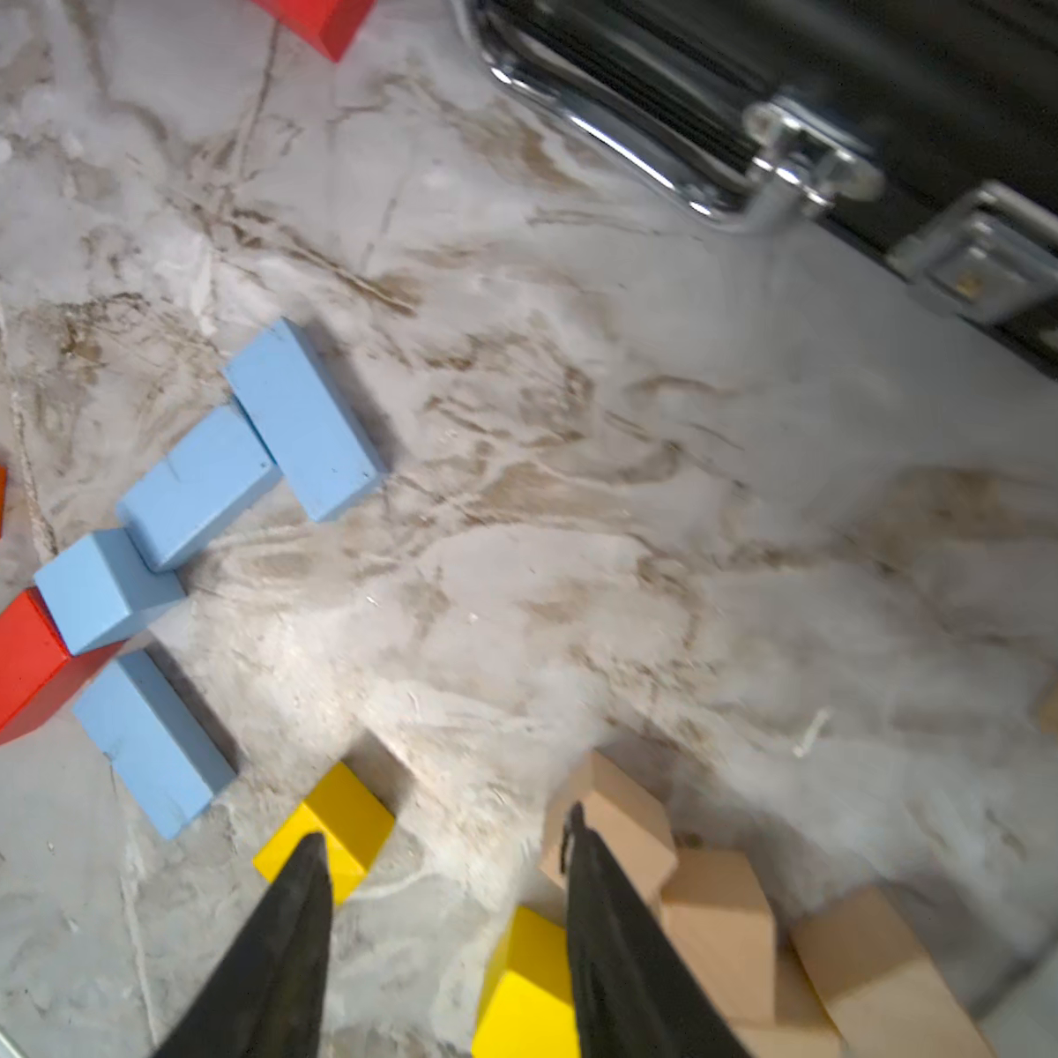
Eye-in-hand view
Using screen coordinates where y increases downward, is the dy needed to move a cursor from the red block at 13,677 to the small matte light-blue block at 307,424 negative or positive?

negative

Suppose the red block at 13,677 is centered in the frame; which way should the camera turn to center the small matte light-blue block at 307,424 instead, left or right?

right

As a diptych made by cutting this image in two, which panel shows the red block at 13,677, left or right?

left

